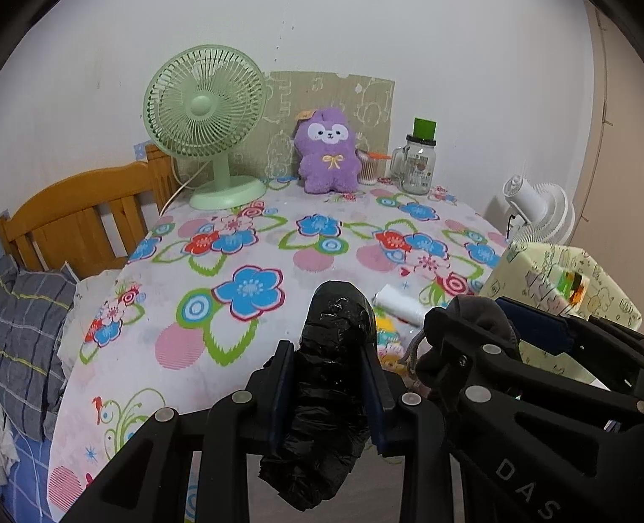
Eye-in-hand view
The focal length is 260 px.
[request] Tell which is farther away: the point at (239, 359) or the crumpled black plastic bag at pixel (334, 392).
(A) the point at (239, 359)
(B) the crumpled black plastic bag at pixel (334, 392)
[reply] A
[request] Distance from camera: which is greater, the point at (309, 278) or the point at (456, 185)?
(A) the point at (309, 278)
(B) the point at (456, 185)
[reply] B
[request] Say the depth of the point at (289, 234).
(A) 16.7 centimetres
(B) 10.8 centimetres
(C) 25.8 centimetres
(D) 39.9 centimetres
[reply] D
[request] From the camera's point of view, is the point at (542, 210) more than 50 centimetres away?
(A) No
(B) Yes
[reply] B
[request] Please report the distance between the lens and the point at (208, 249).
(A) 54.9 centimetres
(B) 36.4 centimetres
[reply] B
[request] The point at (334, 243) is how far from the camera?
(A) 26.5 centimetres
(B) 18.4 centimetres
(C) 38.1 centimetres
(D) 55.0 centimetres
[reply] C
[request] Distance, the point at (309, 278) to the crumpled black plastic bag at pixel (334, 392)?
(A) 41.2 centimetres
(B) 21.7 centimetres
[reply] B
